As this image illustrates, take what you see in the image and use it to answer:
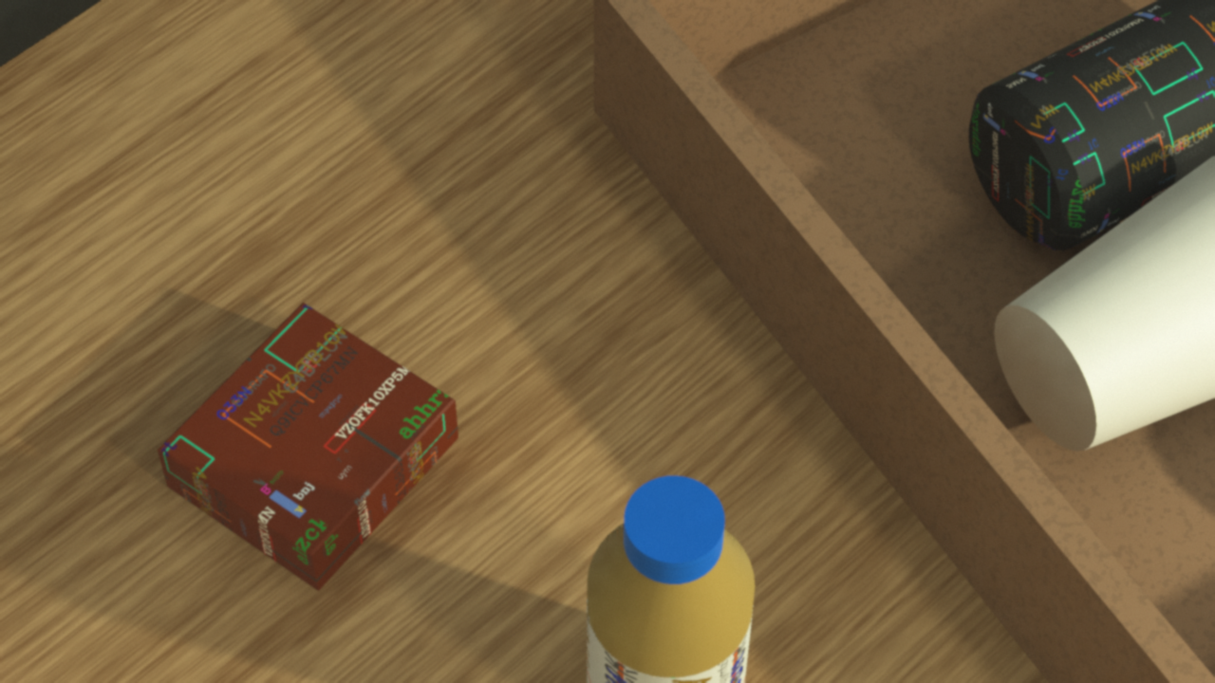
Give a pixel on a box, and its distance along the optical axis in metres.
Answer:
(309,445), 0.894 metres

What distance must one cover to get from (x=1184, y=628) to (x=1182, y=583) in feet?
0.06

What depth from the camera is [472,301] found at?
96.2cm

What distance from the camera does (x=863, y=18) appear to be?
103.7cm

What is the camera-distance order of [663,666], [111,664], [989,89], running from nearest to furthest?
[663,666] < [111,664] < [989,89]

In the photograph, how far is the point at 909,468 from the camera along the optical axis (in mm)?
896

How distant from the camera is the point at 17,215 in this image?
98.3 cm

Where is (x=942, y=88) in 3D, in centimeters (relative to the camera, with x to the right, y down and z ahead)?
(13.3, -10.1, 101.7)

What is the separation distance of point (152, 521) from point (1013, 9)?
0.41 m

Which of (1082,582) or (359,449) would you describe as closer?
(1082,582)

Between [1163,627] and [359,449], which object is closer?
[1163,627]

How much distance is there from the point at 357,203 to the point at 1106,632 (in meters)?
0.34

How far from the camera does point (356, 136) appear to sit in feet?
3.30

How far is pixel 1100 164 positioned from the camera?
92.4cm

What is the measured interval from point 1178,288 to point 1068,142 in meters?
0.08

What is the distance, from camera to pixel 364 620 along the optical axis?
0.89m

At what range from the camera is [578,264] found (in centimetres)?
97.1

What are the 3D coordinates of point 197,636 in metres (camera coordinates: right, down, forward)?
(-0.141, 0.102, 0.882)
